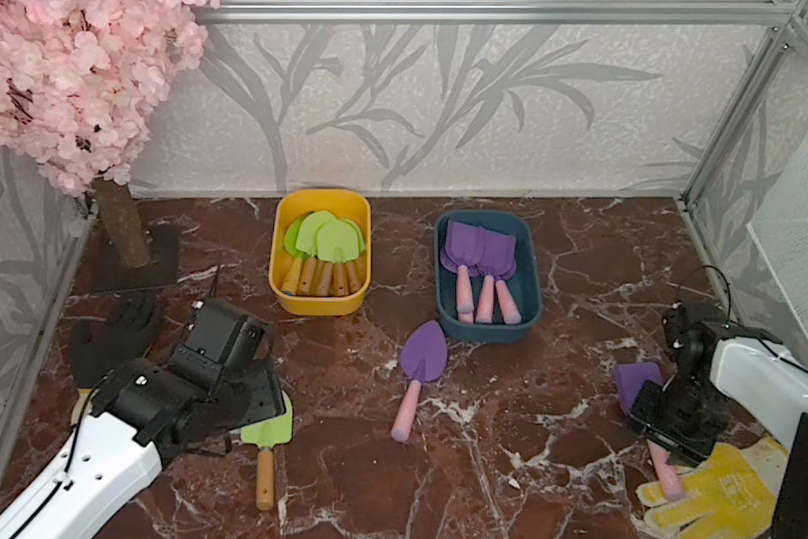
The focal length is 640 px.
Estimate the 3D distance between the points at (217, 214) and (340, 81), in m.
0.34
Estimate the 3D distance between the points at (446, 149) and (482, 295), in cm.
30.5
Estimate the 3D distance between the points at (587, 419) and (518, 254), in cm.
30.1
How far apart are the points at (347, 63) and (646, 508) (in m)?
0.80
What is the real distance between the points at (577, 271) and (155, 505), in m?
0.77
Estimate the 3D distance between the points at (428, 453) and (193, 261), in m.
0.53
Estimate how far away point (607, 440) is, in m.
0.92
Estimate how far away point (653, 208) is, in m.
1.22
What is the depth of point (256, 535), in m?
0.84
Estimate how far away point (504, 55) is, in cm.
105.6
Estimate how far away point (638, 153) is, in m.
1.21
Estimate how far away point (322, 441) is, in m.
0.93
